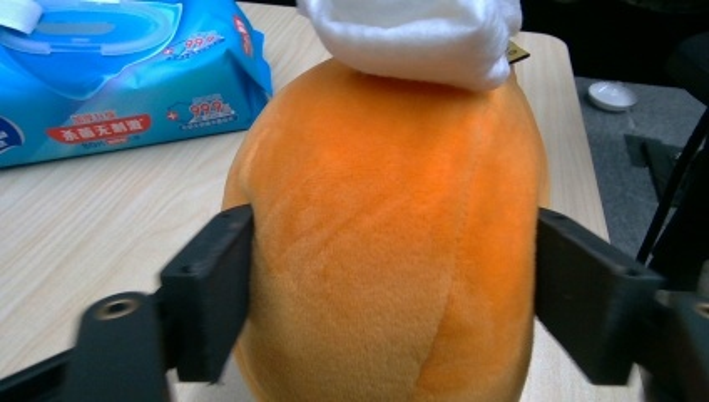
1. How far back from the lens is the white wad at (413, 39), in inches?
2.9 inches
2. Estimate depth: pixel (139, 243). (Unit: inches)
8.0 inches
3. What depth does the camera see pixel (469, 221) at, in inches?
2.8 inches
